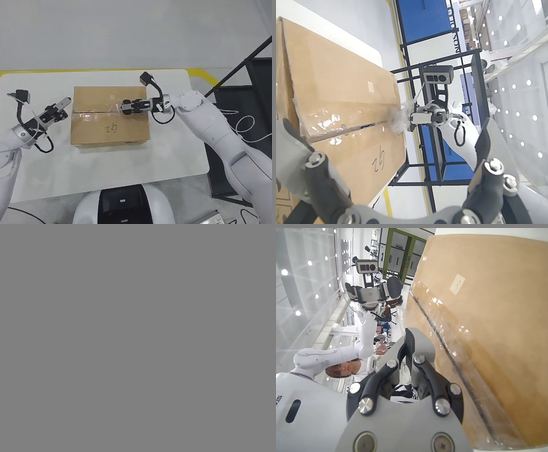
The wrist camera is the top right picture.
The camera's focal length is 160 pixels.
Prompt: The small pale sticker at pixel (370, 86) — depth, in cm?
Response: It's roughly 28.4 centimetres from the lens.

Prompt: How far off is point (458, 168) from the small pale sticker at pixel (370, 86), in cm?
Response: The distance is about 234.5 centimetres.

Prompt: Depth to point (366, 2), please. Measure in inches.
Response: I'd say 80.6 inches.

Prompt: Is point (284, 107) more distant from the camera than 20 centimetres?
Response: No

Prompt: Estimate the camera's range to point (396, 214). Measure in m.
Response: Depth: 1.897 metres.

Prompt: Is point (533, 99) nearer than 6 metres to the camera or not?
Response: Yes

